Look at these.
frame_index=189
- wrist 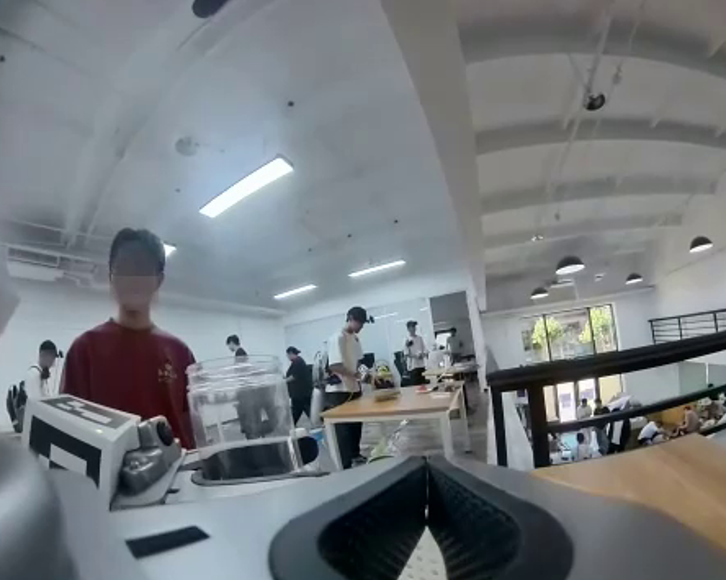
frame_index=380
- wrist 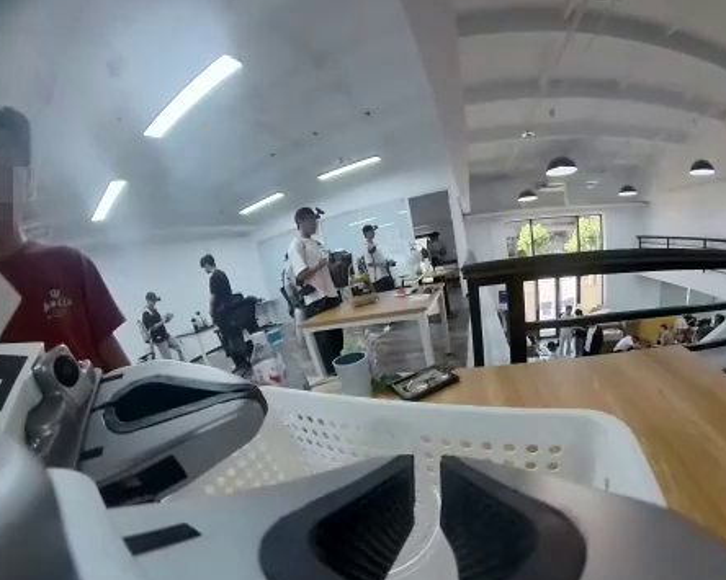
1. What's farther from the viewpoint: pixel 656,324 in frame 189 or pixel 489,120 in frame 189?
pixel 656,324 in frame 189
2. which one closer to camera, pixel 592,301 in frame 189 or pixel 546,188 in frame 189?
pixel 546,188 in frame 189
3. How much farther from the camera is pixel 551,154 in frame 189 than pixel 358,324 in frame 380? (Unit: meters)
1.14
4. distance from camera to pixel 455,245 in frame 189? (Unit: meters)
5.35
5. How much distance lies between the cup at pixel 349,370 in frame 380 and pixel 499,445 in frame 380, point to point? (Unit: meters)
0.43
